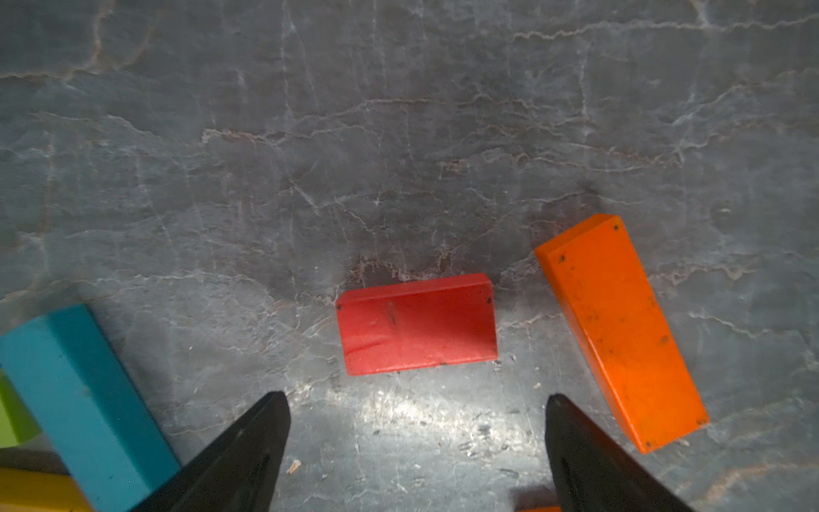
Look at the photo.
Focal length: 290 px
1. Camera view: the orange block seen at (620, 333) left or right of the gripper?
Right, that's it.
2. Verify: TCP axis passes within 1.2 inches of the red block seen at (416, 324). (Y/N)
Y
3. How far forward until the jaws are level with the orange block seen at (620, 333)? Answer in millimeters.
Looks like 21 millimeters.
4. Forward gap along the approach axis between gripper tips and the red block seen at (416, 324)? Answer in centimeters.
The red block seen at (416, 324) is 2.4 centimeters ahead.
